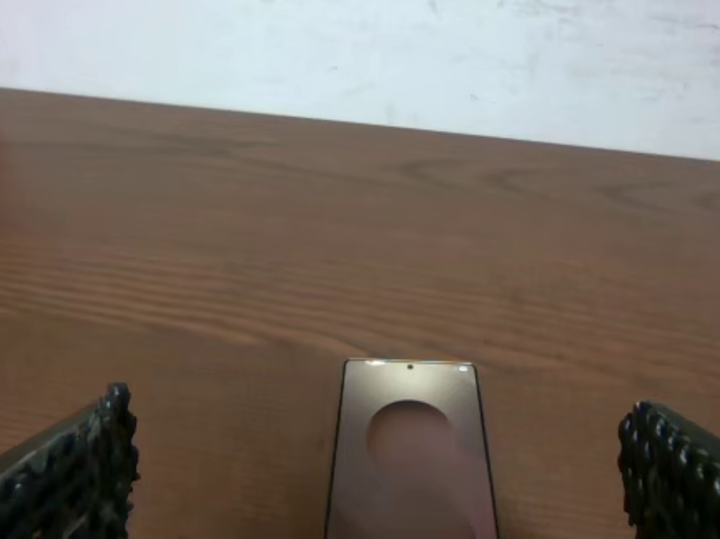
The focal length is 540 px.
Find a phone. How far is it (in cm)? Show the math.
Position in the image: (411, 489)
Edges: (335, 449), (486, 449)
Span in the image = 486 − 335 = 151 px
Physical span ≈ 7.7 cm
Depth = focal length × physical span ÷ span in the image = 540 × 7.7 ÷ 151 = 27.5 cm
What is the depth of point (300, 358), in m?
0.320
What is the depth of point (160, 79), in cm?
60.3
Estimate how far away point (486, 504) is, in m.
0.253
